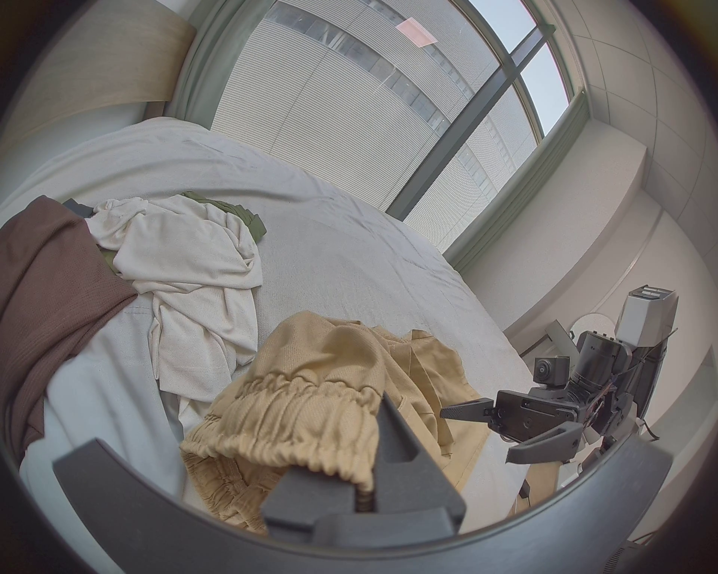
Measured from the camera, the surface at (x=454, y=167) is 1.2 metres away.
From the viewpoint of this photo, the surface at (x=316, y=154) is 1.0 metres away.
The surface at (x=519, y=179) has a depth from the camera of 1.3 metres.
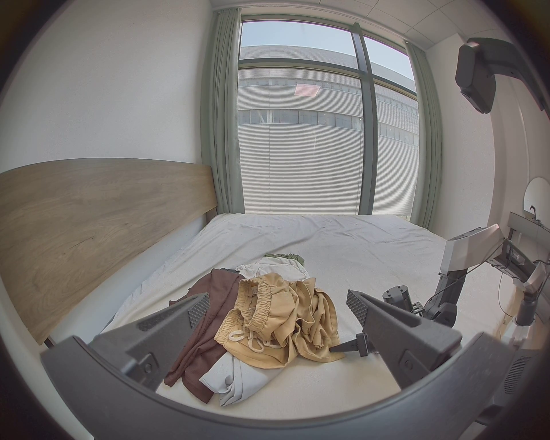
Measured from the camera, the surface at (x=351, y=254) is 0.7 metres away.
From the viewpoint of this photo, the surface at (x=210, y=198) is 1.3 metres away.
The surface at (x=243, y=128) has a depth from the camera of 1.3 metres.
